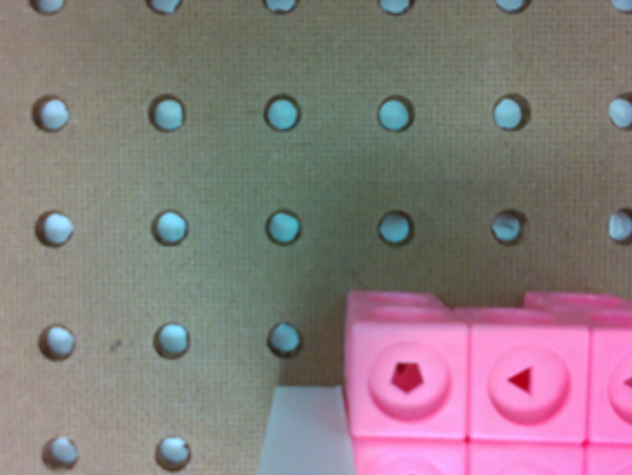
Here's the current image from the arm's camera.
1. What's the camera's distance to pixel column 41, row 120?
approximately 14.8 cm
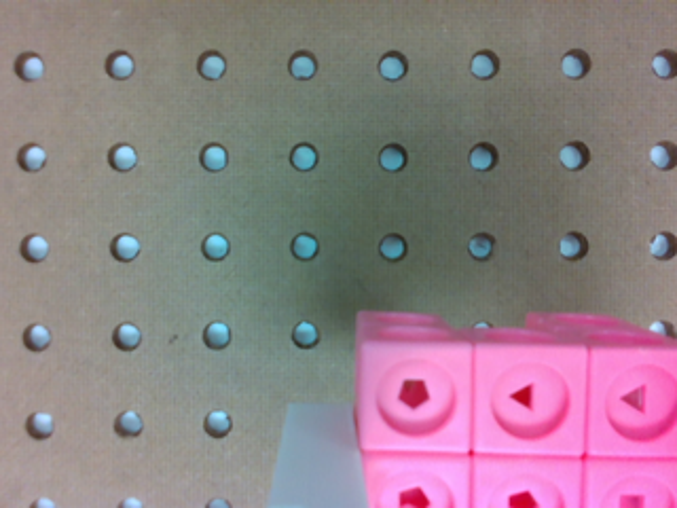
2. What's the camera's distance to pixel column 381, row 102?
approximately 17.7 cm
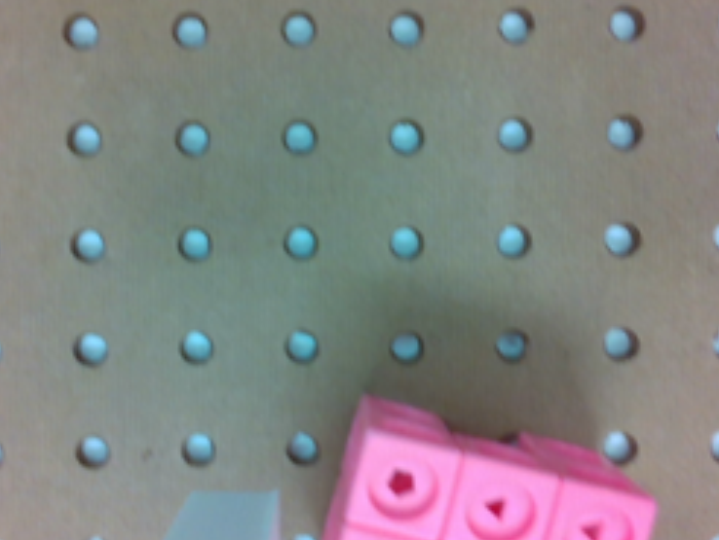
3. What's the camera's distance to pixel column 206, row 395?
approximately 21.2 cm
